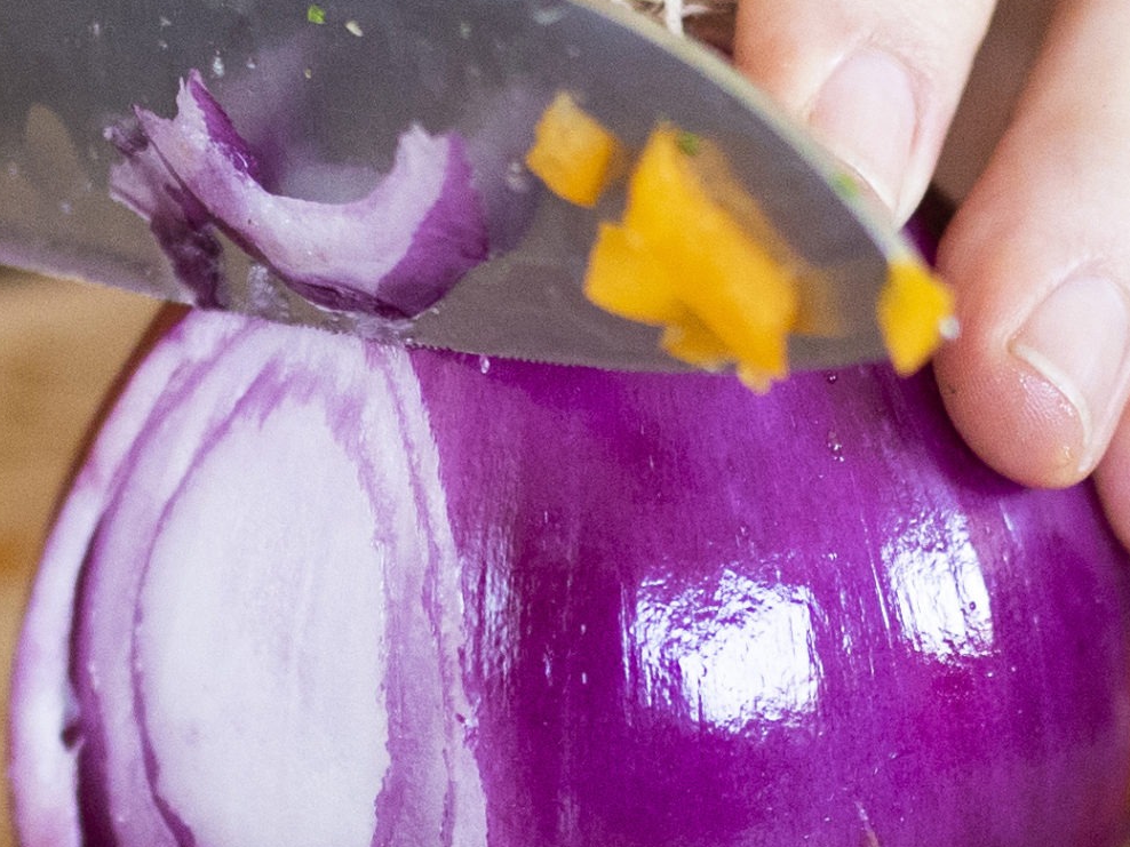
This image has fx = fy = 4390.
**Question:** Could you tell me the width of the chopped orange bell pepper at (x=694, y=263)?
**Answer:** 12 millimeters

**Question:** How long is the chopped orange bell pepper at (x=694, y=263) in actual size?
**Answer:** 17 millimeters

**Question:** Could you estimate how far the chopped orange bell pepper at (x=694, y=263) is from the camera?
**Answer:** 284 millimeters

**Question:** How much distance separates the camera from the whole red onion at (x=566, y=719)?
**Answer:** 294 millimeters

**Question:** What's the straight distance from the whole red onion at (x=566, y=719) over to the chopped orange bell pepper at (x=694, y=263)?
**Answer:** 33 millimeters

